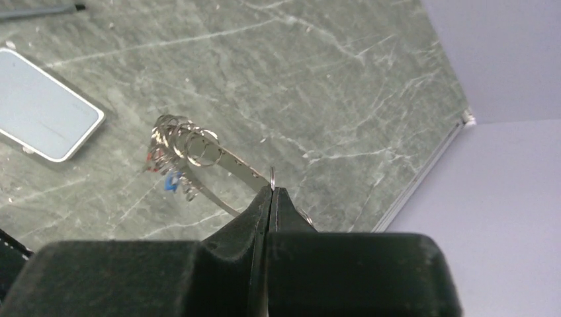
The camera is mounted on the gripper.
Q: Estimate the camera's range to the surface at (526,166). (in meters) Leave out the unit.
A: 0.486
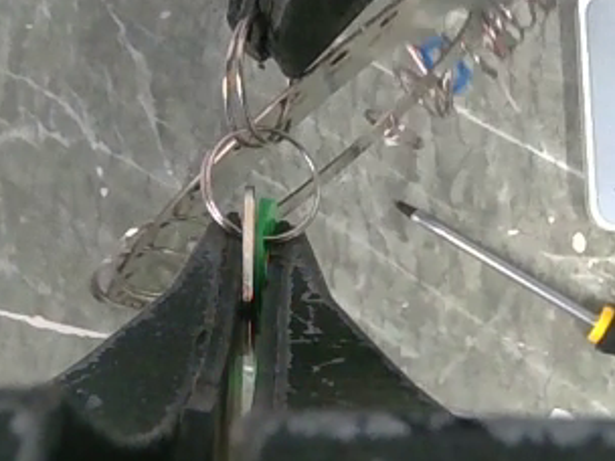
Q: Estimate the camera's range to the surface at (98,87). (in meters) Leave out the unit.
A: 0.438
